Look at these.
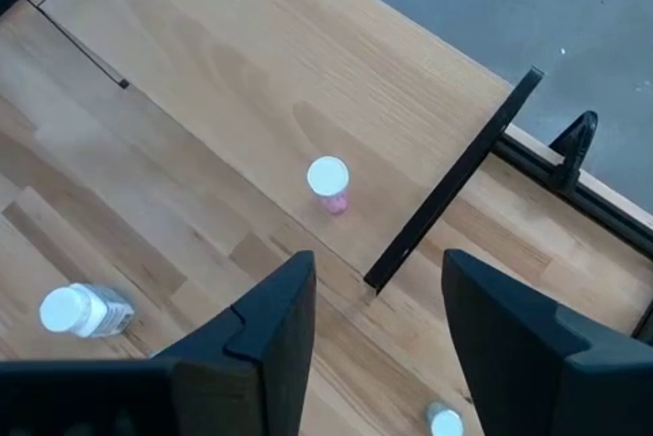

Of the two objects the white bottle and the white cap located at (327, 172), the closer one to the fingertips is the white cap.
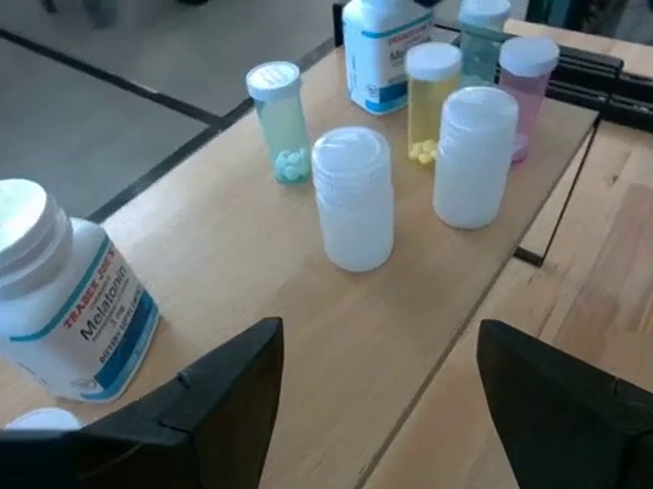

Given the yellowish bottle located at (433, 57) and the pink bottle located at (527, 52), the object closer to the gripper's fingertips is the yellowish bottle.
